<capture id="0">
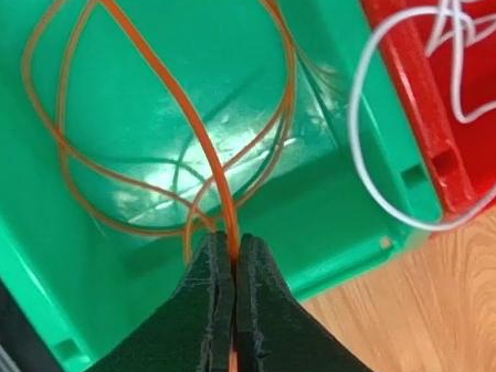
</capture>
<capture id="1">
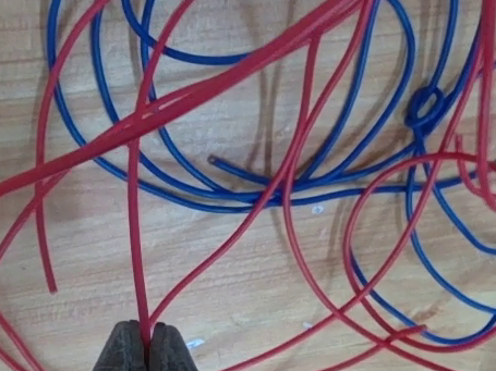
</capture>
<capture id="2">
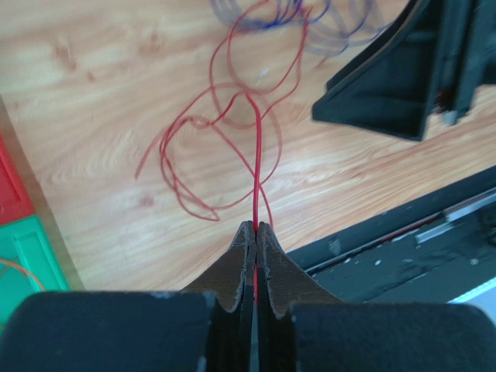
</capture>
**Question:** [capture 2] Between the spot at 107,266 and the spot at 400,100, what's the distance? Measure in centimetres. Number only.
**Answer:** 32.9

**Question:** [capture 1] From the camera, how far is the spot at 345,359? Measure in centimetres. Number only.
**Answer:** 23.0

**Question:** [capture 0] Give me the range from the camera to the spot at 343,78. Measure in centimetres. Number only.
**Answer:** 19.9

